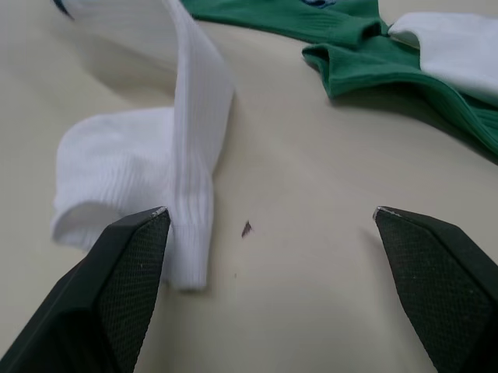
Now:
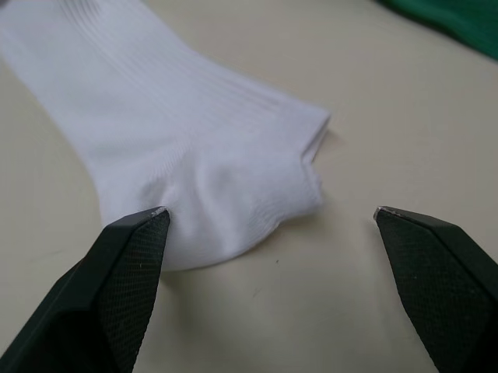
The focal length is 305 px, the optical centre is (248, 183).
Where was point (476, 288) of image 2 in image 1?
on the gripper
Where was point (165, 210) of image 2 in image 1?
on the gripper
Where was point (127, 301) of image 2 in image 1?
on the gripper
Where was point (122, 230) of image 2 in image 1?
on the gripper
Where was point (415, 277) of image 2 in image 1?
on the gripper
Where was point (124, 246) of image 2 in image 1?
on the gripper
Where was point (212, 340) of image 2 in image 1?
out of view
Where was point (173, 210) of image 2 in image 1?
moved
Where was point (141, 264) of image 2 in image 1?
on the gripper
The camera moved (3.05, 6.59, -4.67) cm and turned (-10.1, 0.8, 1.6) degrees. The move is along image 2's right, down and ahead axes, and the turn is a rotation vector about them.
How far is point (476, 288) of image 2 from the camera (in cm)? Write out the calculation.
Match in image 1: it moves with the camera, so can't triangulate
Depth by eye: about 5.8 cm
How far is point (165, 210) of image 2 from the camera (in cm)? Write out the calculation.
Match in image 1: it moves with the camera, so can't triangulate
Depth by eye: about 9.5 cm
